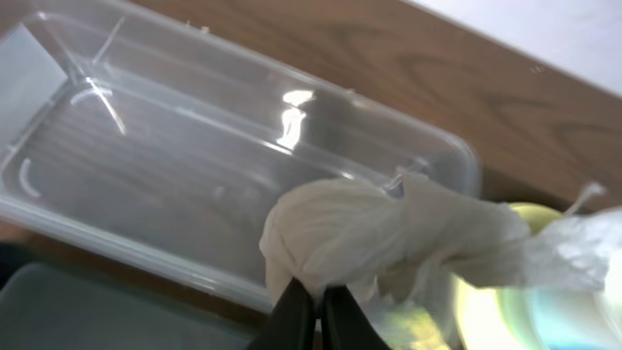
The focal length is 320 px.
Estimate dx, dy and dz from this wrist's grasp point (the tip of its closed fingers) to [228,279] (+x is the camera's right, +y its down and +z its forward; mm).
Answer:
(-63, 45, 143)

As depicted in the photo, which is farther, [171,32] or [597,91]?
[597,91]

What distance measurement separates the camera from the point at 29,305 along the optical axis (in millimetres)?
204

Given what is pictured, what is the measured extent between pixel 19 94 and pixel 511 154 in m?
0.446

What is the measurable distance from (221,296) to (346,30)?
30.6cm

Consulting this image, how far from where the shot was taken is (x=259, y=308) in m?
0.234

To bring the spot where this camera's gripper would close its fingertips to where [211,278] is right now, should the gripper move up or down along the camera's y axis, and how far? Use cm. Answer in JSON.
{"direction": "down", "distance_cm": 4.4}

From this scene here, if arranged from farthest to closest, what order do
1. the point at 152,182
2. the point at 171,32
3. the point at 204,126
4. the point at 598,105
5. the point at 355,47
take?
the point at 598,105, the point at 355,47, the point at 204,126, the point at 152,182, the point at 171,32

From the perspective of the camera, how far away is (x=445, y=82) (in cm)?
36.6

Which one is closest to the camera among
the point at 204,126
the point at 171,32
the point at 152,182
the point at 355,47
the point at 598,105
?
the point at 171,32

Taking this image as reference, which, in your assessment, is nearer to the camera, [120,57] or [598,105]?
[120,57]

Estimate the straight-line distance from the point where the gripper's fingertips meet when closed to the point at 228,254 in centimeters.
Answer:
16.9

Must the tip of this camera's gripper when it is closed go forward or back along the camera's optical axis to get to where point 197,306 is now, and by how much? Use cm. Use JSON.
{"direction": "forward", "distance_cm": 13.4}

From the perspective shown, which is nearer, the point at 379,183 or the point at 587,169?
the point at 379,183

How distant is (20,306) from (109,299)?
1.92 inches

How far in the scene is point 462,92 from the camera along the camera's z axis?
365mm

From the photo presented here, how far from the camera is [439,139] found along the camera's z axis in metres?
0.208

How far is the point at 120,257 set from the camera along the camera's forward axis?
0.229 metres

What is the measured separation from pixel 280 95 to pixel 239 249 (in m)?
0.124

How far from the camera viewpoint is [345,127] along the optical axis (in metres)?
0.238

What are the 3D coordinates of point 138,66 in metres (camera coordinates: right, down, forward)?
(-0.152, -0.095, 0.272)

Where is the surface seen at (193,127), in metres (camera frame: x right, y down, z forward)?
(-0.107, -0.043, 0.283)

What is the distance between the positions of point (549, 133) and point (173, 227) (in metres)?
0.418

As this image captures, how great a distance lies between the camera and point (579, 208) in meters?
0.338

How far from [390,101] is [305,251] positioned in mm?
287

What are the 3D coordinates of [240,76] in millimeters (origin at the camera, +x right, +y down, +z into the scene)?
(-57, -77, 245)

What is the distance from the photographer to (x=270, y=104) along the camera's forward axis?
25.1 centimetres
